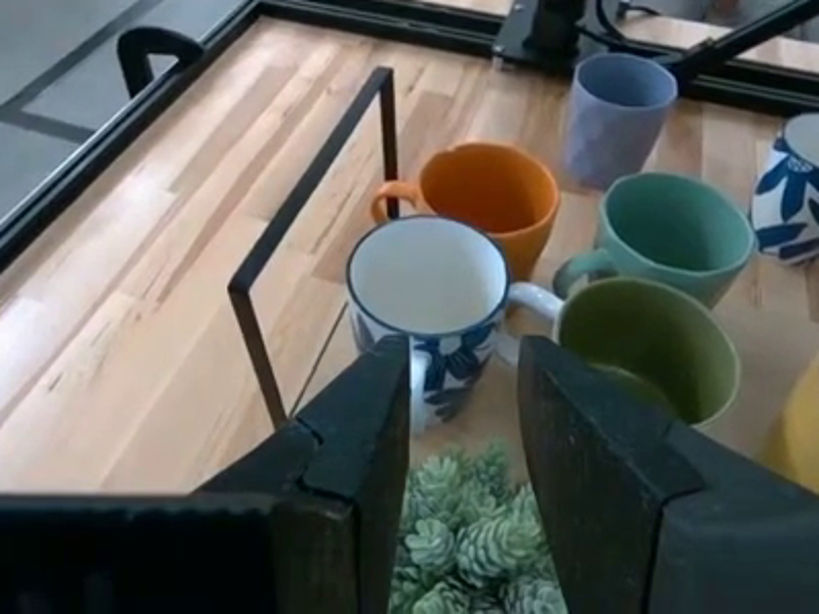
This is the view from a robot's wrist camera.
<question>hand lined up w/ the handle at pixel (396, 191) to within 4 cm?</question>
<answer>no</answer>
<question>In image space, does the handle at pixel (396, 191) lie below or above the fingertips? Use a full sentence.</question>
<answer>The handle at pixel (396, 191) appears above the fingertips in the picture.</answer>
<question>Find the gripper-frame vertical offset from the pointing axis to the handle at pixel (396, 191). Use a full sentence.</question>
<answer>The TCP, moving up or down in the gripper's own frame to center on the handle at pixel (396, 191), needs to go 5.3 cm down.</answer>
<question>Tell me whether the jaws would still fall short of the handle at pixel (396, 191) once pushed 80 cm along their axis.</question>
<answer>no</answer>
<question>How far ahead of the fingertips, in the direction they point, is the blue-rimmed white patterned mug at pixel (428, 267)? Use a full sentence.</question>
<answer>In the gripper's forward direction, the gap from the tips to the blue-rimmed white patterned mug at pixel (428, 267) measures 24.0 cm.</answer>
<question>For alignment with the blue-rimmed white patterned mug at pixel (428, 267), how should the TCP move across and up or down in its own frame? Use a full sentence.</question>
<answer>The sideways and vertical offset from the gripper's axis to the blue-rimmed white patterned mug at pixel (428, 267) is 0.2 cm left and 7.6 cm down.</answer>
